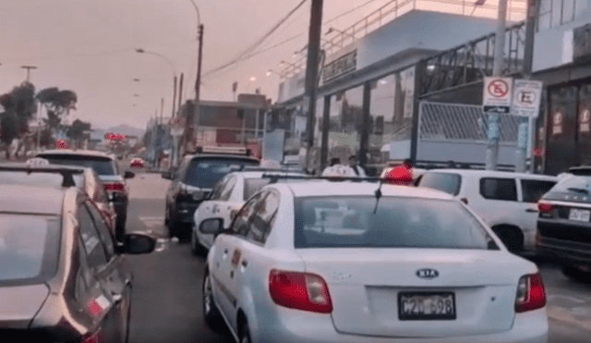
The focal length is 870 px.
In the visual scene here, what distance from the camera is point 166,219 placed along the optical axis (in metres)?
18.5

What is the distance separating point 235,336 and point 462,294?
1.79m

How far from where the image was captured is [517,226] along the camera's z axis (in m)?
14.5

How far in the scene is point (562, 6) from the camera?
24.0 meters

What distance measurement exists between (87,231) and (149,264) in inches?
313

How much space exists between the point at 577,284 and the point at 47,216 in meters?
9.60

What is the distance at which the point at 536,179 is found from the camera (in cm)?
1492

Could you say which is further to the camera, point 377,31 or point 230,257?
point 377,31

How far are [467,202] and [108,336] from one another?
1082 cm

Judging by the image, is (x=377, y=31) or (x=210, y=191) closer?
(x=210, y=191)

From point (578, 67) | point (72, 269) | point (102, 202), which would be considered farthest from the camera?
point (578, 67)

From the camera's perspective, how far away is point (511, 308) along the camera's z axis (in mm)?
5129

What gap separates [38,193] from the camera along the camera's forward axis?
4.84 m

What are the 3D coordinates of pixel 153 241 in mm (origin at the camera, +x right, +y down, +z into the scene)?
(-986, 488, 6051)

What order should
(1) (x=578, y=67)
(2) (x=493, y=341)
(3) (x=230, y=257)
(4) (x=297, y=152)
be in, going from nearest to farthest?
(2) (x=493, y=341) → (3) (x=230, y=257) → (1) (x=578, y=67) → (4) (x=297, y=152)

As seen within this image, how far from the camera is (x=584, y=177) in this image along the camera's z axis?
11.5 meters

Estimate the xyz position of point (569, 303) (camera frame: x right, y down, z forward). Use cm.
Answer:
(330, 159, 1049)

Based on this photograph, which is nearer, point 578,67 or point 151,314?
point 151,314

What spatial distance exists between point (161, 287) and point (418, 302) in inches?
238

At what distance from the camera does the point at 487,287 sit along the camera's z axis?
5.09 m

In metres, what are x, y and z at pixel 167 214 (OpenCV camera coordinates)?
(-2.66, 0.90, 18.11)

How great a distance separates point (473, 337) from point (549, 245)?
7.27m

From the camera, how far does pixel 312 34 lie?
2453 cm
